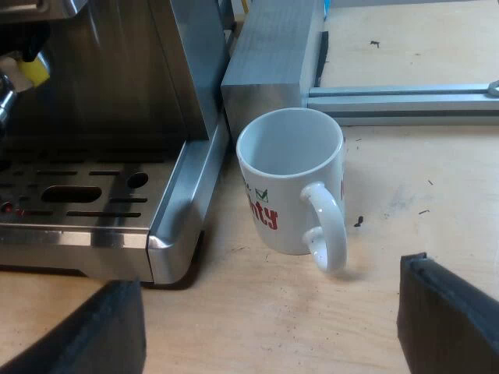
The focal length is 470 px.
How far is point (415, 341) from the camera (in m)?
0.105
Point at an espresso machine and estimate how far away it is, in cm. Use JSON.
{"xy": [113, 143], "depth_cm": 45.5}
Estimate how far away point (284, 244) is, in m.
0.396
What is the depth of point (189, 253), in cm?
39.0
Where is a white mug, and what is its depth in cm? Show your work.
Location: (290, 149)
Opposite edges: (289, 108), (292, 254)
Apparent size = sqrt((292 - 289)**2 + (254 - 108)**2) = 146 px
True size ~ 12.1 cm
Distance from the camera = focal length * true size / apparent size = 470 * 12.1 / 146 = 39.0 cm
